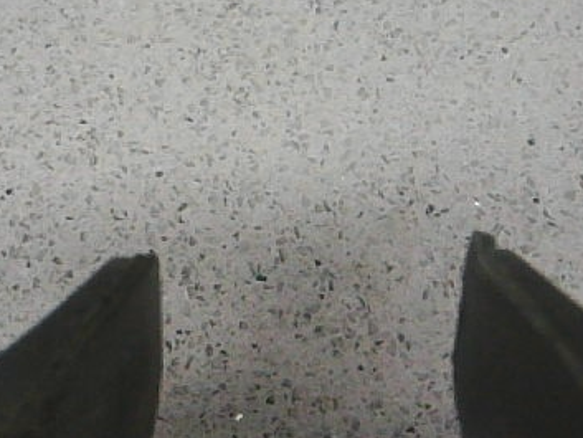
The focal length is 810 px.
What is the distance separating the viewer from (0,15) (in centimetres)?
27.1

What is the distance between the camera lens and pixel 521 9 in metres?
0.272

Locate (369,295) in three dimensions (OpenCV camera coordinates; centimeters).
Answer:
(2.3, 2.3, 24.9)

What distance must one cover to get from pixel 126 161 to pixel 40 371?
6.98 inches

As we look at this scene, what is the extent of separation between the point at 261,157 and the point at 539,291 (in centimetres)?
16.5

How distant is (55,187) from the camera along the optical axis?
0.842 ft

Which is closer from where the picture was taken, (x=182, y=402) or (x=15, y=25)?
(x=182, y=402)

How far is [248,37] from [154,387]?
17.2 centimetres

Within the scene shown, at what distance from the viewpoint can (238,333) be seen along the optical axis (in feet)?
0.808

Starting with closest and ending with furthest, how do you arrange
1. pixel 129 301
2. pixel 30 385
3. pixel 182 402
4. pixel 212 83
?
pixel 30 385
pixel 129 301
pixel 182 402
pixel 212 83

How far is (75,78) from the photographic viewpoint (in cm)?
26.5

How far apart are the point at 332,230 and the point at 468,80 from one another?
6.9 cm

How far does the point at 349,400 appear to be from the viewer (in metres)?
0.242

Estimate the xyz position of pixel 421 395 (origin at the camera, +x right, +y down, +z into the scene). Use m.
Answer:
(0.038, 0.050, 0.242)

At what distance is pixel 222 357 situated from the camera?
0.803 ft

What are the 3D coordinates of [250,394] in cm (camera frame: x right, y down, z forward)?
(-1.2, 5.0, 24.2)

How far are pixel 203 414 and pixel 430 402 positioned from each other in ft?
0.213

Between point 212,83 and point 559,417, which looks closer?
point 559,417

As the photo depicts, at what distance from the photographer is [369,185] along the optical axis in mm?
257

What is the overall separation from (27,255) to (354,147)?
10.6 centimetres

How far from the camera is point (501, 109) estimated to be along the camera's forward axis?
263 millimetres

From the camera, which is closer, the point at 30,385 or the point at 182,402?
the point at 30,385

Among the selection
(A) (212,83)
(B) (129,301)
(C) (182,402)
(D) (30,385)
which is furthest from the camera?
(A) (212,83)
